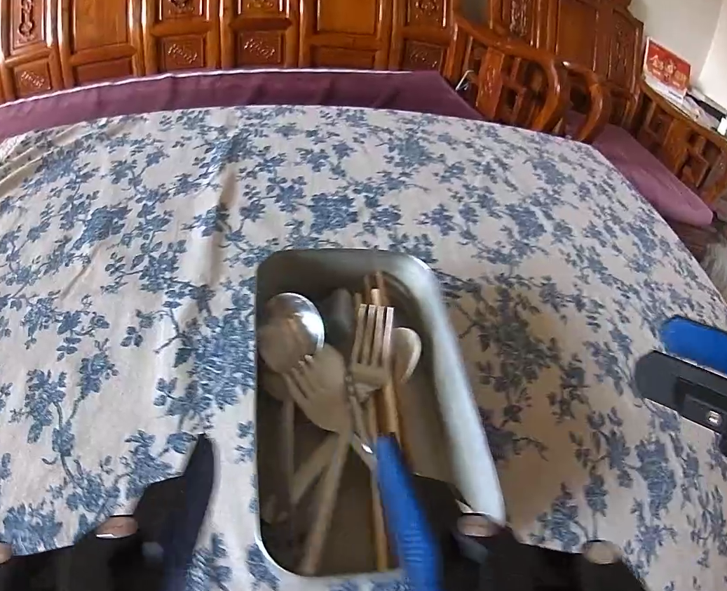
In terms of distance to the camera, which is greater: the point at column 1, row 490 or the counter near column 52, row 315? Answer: the counter near column 52, row 315
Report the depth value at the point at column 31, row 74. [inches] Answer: approx. 35 in
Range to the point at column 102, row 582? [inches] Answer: approx. 2 in
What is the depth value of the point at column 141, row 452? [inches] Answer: approx. 9 in
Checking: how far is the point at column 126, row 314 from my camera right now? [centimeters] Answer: approx. 30 cm
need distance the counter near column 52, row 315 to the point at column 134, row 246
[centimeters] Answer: approx. 10 cm
